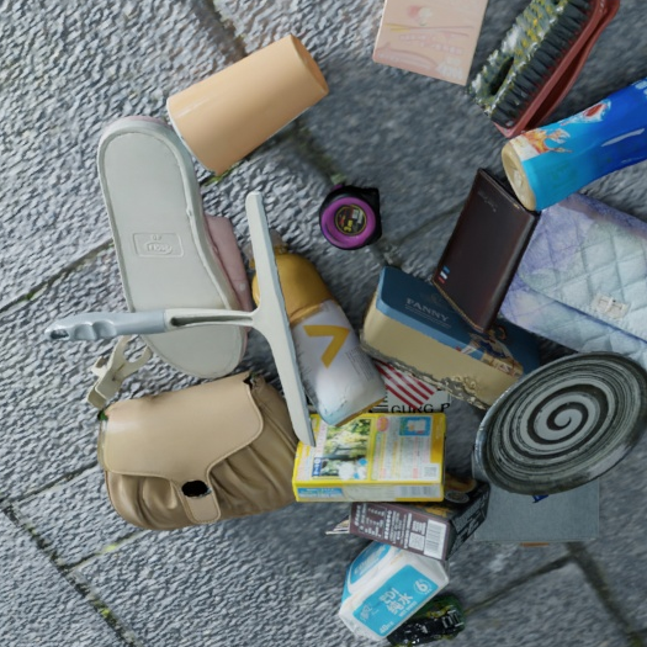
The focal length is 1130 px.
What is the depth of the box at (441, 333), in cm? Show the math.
Opposite edges: (376, 287), (538, 366)
Physical span ≈ 16.8 cm
Apparent span = √((538 − 376)² + (366 − 287)²) = 180 px
Depth = focal length × physical span ÷ apparent span = 1130 × 16.8 ÷ 180 = 105.5 cm
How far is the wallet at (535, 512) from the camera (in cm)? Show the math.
Opposite edges: (474, 532), (599, 525)
Physical span ≈ 12.8 cm
Apparent span = √((599 − 474)² + (532 − 525)²) = 125 px
Depth = focal length × physical span ÷ apparent span = 1130 × 12.8 ÷ 125 = 115.7 cm
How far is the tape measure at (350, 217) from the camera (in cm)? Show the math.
Opposite edges: (350, 184), (350, 250)
Physical span ≈ 6.0 cm
Apparent span = 250 − 184 = 66 px
Depth = focal length × physical span ÷ apparent span = 1130 × 6.0 ÷ 66 = 102.7 cm
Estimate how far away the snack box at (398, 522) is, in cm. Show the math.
Opposite edges: (327, 532), (488, 487)
Physical span ≈ 16.4 cm
Apparent span = √((488 − 327)² + (532 − 487)²) = 167 px
Depth = focal length × physical span ÷ apparent span = 1130 × 16.4 ÷ 167 = 111.0 cm
